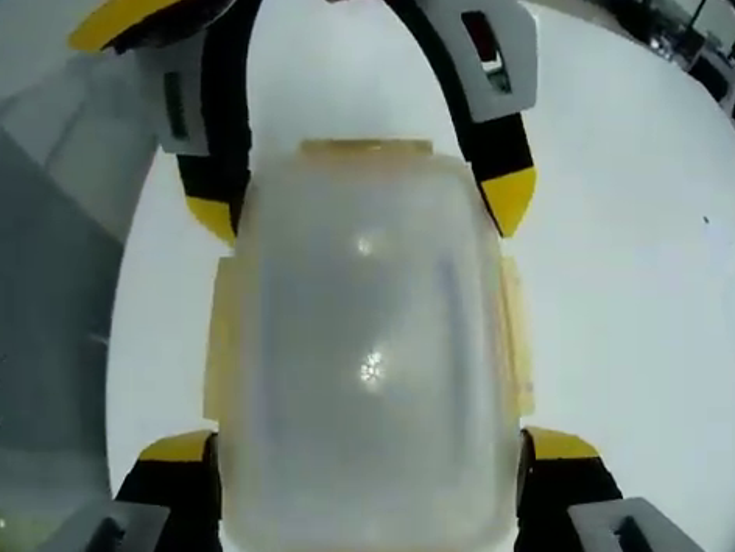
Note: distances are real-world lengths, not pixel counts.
How much is the distance from the spot at (130, 273) to the spot at (343, 7)?
=> About 426 millimetres, straight-line.
How far does the spot at (187, 78) lie from the point of view of this shot?
=> Maybe 73 millimetres.
Identify the one closer to the camera: the spot at (130, 273) or the spot at (338, 95).
=> That would be the spot at (130, 273).
Tell me if the spot at (343, 7) is farther away than the spot at (142, 270). Reply YES or NO.
=> YES
How far back from the lens is the spot at (137, 428)?
=> It's roughly 160 millimetres from the lens.
